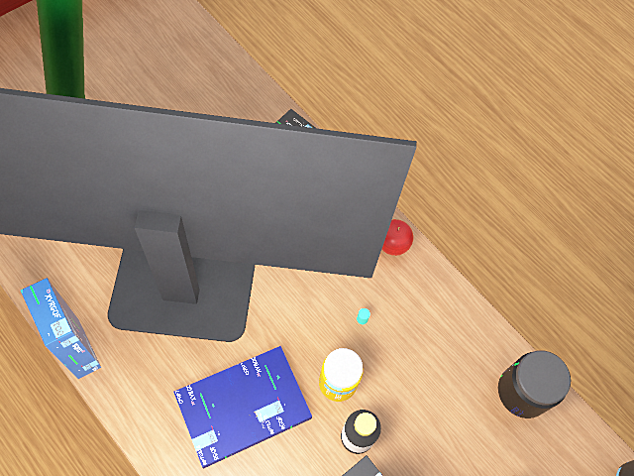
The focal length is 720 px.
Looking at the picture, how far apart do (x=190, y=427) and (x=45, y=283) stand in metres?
0.299

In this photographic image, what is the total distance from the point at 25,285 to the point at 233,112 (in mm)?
471

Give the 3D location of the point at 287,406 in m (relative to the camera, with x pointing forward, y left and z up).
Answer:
(1.099, 0.044, -0.257)

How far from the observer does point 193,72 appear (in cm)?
137.5

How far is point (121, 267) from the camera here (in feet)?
3.906

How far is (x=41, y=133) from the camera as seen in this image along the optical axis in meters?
0.792

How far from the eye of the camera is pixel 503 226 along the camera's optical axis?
7.149 ft

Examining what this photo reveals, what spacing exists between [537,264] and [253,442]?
1320 millimetres

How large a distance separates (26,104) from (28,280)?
20.21 inches

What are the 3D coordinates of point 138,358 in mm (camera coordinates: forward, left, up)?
(1139, 280, -189)

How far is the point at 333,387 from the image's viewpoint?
41.53 inches

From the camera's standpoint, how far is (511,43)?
2486mm

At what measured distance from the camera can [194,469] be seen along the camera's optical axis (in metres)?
1.073

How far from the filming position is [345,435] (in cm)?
104.9

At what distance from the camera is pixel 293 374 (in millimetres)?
1142

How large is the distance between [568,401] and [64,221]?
81.8 cm

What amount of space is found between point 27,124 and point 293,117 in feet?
1.493

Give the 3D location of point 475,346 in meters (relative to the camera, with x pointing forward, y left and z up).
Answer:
(1.178, -0.261, -0.179)
